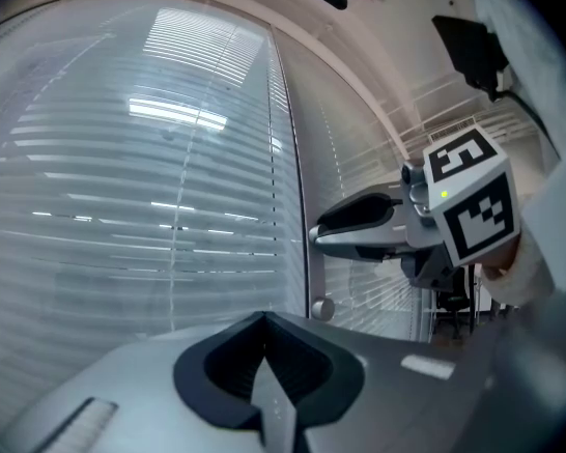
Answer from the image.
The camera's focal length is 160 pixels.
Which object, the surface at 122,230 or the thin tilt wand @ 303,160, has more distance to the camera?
thin tilt wand @ 303,160
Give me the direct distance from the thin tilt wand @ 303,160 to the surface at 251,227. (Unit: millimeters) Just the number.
149
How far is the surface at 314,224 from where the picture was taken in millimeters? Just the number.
214
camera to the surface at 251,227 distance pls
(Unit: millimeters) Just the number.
156
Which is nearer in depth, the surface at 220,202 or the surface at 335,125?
surface at 220,202
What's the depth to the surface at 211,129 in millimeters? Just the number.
154
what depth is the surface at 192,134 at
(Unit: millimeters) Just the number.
138
